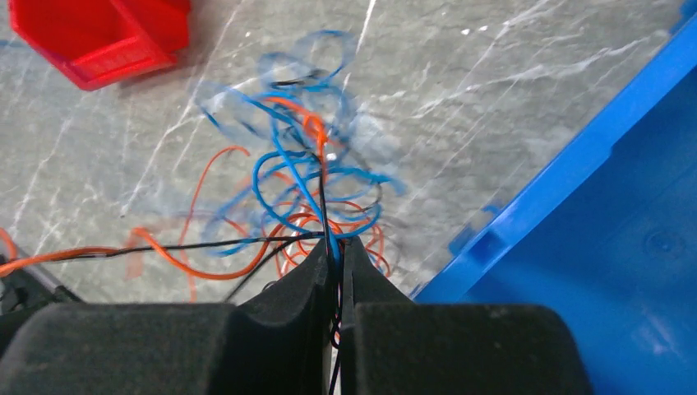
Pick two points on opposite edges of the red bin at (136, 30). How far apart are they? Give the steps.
Actual size ~ 12.8 cm
Edges: (30, 45), (187, 45)
Size in the image = 187 - 30 = 157 px
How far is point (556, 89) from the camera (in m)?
0.206
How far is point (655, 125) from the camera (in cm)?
18.6
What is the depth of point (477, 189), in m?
0.225
